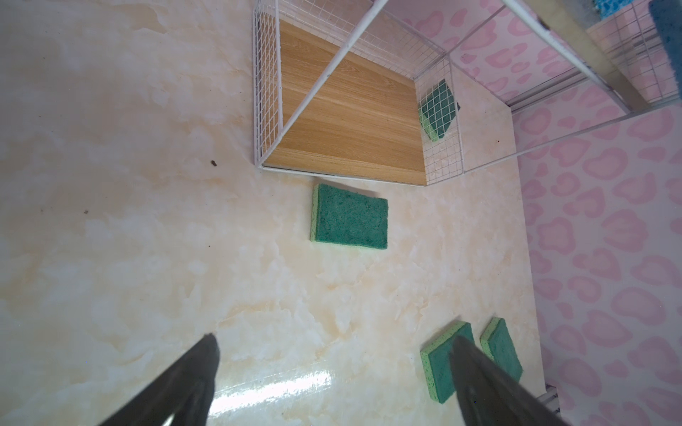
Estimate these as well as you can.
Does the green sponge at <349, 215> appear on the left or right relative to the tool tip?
Going by the photo, right.
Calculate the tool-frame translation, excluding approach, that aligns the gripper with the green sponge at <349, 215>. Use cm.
It's 2.1 centimetres right and 5.8 centimetres down.
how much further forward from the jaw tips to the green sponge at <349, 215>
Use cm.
21.7 centimetres along the approach axis.
